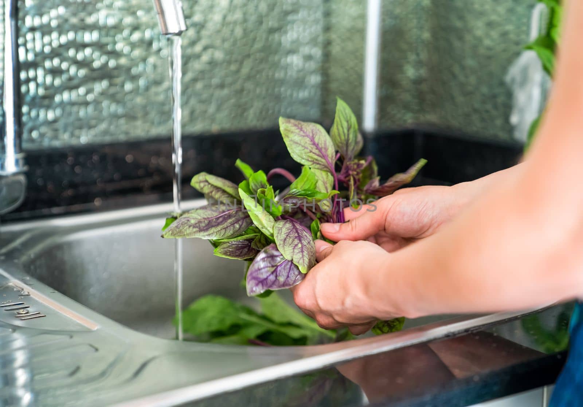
Q: The length of the sink basin at <137, 270> is what in mm?
A: Estimated 423 millimeters.
